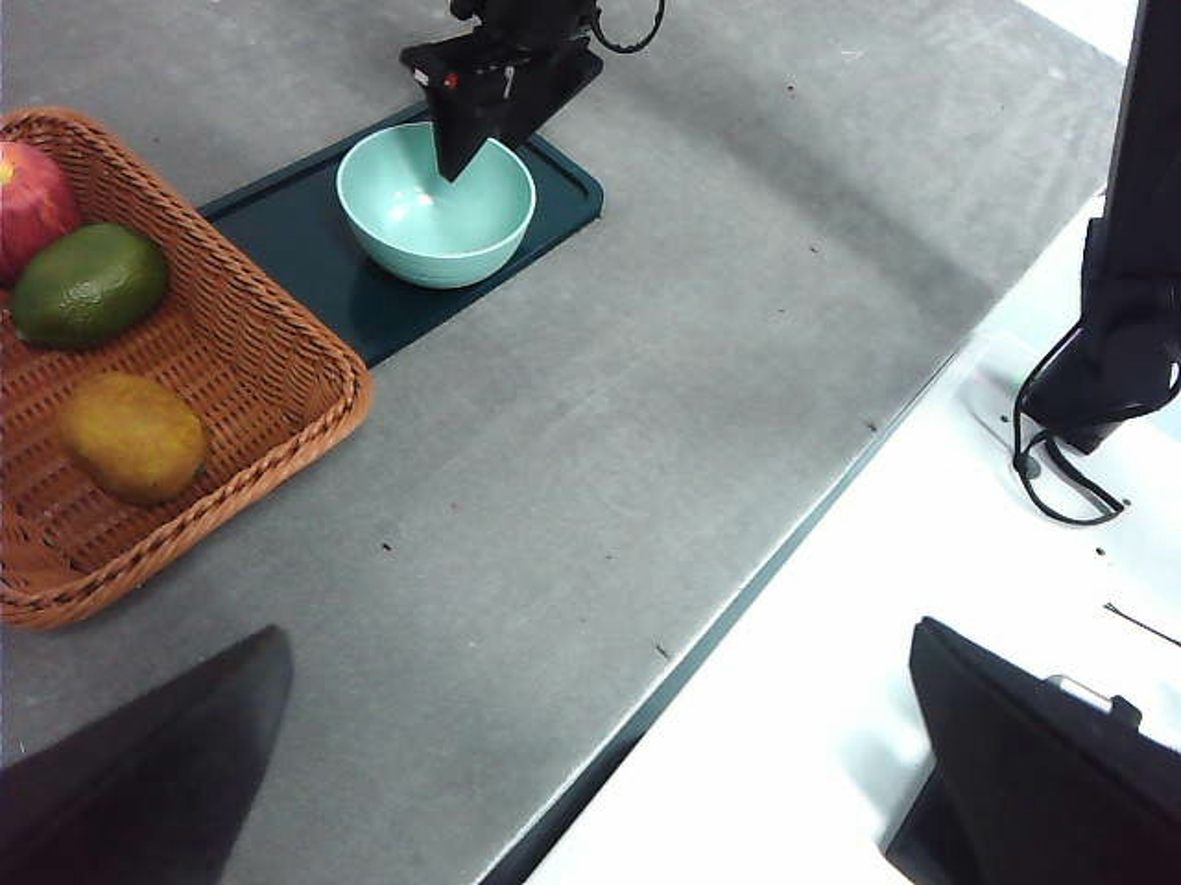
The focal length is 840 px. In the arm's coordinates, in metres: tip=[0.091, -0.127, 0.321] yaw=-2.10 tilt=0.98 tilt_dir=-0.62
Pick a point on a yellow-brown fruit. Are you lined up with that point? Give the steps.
Yellow-brown fruit: pixel (131, 436)
Going straight down, the gripper lands: below the image
Offset right in the image ≈ -0.197 m
Offset up in the image ≈ 0.187 m
Image right, in the arm's axes = (cos(yaw), sin(yaw)) = (cos(-2.10), sin(-2.10)) = (-0.505, -0.863)
Image up, in the arm's axes = (-sin(yaw), cos(yaw)) = (0.863, -0.505)
Move = offset right × image right + offset up × image up = -0.197 × (-0.505, -0.863) + 0.187 × (0.863, -0.505) = (0.261, 0.076) m
Goal = tip + move = (0.091, -0.127) + (0.261, 0.076) = (0.352, -0.051) m
Length of the move = √(0.261² + 0.076²) = 0.272 m
Lined up (within 0.02 m)? 0.272 ≥ 0.02, so no
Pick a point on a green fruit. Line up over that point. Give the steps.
Green fruit: pixel (89, 286)
Going straight down, the gripper lands: below the image
Offset right in the image ≈ -0.243 m
Offset up in the image ≈ 0.274 m
Image right, in the arm's axes = (cos(yaw), sin(yaw)) = (cos(-2.10), sin(-2.10)) = (-0.505, -0.863)
Image up, in the arm's axes = (-sin(yaw), cos(yaw)) = (0.863, -0.505)
Move = offset right × image right + offset up × image up = -0.243 × (-0.505, -0.863) + 0.274 × (0.863, -0.505) = (0.359, 0.071) m
Goal = tip + move = (0.091, -0.127) + (0.359, 0.071) = (0.450, -0.056) m
Length of the move = √(0.359² + 0.071²) = 0.366 m
Lined up before moving (within 0.02 m)? 0.366 ≥ 0.02, so no
